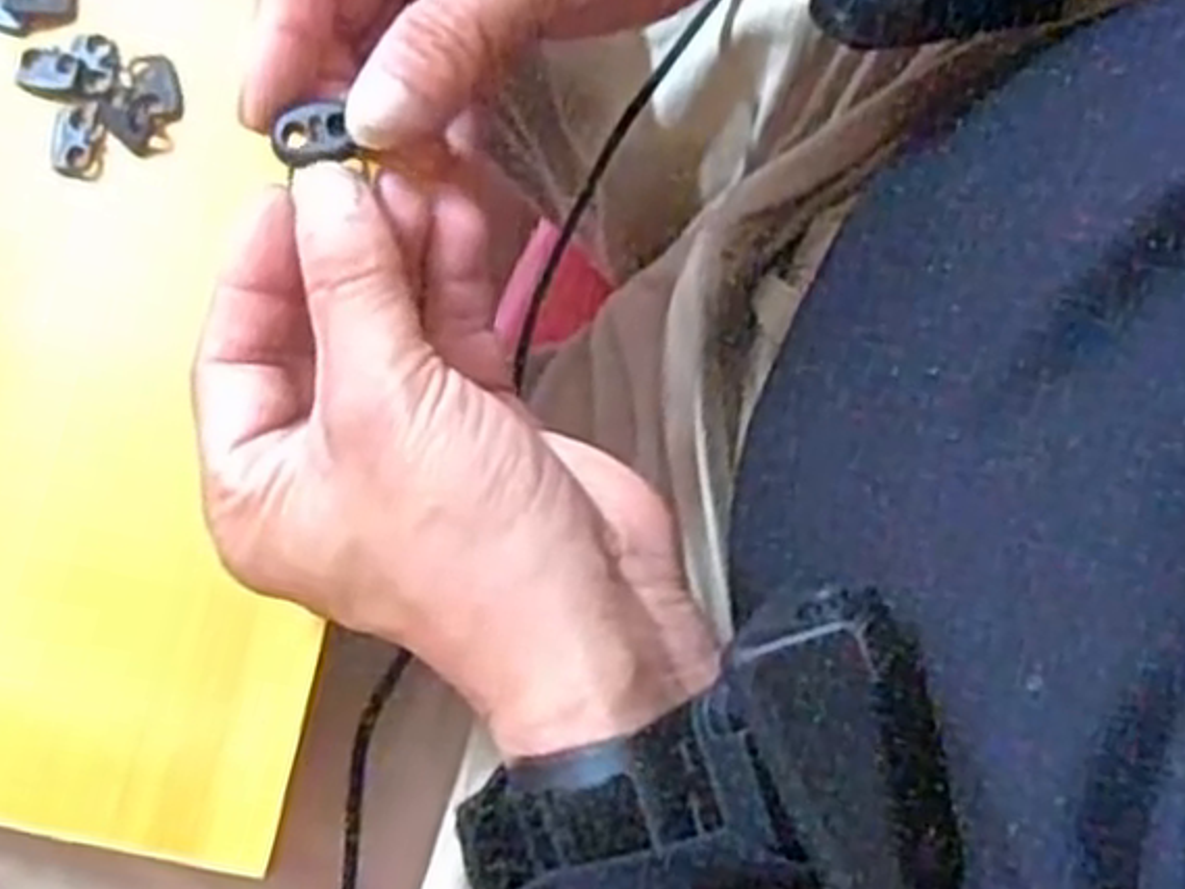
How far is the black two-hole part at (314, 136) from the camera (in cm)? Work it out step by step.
Opposite edges: (271, 146), (348, 127)
Actual span ≈ 1.8 cm
Span in the image = √((348 - 271)² + (146 - 127)²) = 79 px
Focal length ≈ 1400 px
Depth = focal length · actual span / span in the image = 1400 · 1.8 / 79 = 31.9 cm
